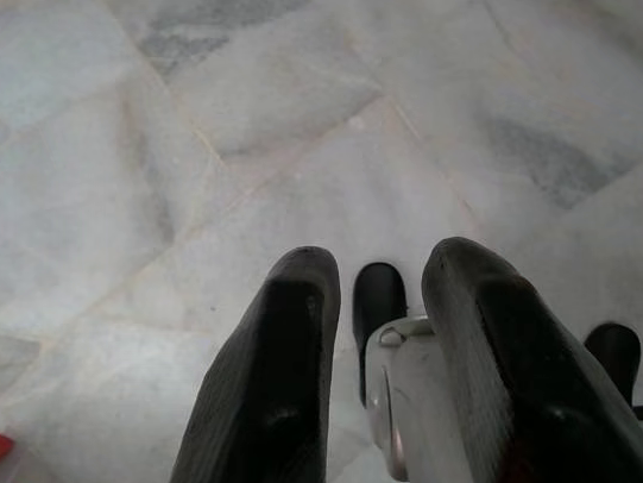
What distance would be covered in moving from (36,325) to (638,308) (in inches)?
32.80

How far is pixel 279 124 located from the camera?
690 millimetres

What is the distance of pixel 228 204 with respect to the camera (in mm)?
689

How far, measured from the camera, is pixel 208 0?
71.5 cm

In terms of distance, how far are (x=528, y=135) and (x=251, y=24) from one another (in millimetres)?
428

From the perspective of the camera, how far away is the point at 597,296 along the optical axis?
0.64 metres

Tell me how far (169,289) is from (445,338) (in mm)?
648

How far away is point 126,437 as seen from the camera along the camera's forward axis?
2.236ft

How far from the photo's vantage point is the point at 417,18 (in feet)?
2.24

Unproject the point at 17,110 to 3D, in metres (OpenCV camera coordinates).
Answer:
(-0.451, -0.195, 0.737)

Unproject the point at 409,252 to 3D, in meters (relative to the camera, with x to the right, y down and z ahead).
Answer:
(0.121, 0.016, 0.663)

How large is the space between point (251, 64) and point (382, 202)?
275 millimetres

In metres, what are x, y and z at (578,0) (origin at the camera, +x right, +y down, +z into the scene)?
(0.371, -0.348, 0.671)

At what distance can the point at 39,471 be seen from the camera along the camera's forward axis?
690 millimetres

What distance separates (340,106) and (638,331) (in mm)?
510

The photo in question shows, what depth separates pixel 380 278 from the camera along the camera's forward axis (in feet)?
2.11

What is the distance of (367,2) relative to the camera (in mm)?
690

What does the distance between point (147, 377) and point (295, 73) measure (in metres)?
0.47
